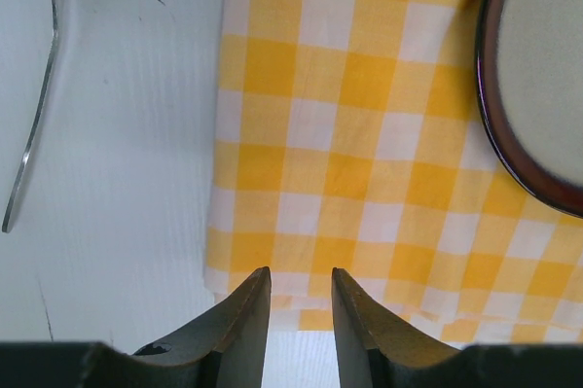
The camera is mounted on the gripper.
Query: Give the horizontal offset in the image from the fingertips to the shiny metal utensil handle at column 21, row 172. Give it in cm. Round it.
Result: 16 cm to the left.
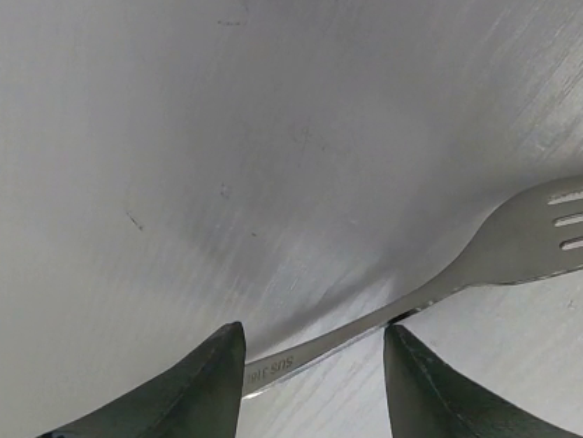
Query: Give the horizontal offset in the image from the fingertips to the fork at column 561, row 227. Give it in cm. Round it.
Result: 6 cm to the right.
